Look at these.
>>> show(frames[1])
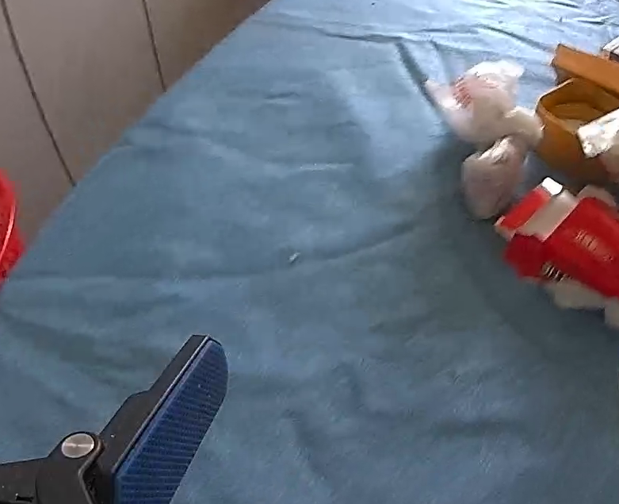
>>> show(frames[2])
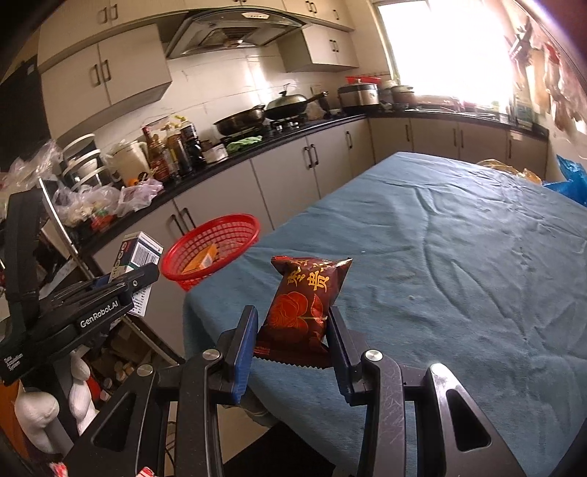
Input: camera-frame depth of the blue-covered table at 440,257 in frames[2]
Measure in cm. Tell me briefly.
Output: Looks like 23.6 centimetres.
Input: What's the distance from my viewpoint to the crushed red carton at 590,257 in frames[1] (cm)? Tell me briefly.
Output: Looks like 19.2 centimetres.
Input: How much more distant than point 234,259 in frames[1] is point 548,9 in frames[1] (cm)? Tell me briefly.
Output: 17.5 centimetres farther.
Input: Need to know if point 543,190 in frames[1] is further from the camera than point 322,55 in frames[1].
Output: No.
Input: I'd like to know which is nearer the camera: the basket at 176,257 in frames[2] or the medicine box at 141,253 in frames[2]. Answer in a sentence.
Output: Pretty sure it's the medicine box.
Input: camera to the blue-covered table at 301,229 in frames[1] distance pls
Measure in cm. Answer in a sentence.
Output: That's 25.4 centimetres.
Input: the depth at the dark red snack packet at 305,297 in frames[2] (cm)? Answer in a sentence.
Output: The camera is 11.2 centimetres from the dark red snack packet at 305,297 in frames[2].
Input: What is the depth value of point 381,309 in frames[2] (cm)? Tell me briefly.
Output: Close to 20.6 centimetres.
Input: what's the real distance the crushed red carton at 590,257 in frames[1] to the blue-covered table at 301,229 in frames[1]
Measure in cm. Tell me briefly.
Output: roughly 14.4 centimetres
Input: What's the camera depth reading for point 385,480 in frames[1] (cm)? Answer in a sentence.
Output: That's 17.1 centimetres.
